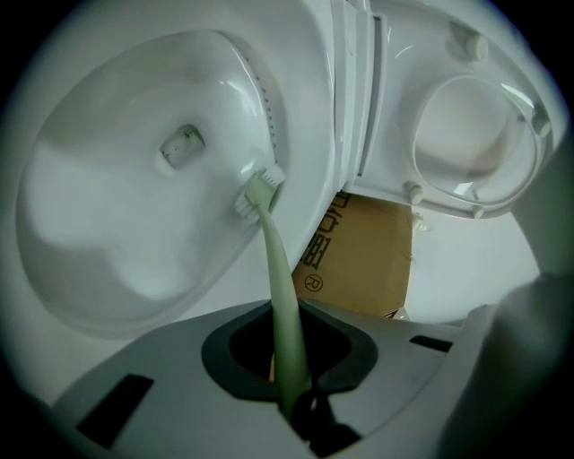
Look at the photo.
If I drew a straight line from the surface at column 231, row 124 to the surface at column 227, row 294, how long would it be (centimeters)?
approx. 29.5 centimeters
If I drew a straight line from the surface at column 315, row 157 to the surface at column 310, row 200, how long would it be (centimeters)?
approx. 7.7 centimeters
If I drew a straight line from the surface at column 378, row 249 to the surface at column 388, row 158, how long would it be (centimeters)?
approx. 20.3 centimeters
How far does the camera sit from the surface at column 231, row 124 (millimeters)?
approx. 204 millimeters
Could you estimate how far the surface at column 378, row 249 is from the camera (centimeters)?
approx. 27.5 centimeters
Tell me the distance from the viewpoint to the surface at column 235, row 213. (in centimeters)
approx. 26.6 centimeters
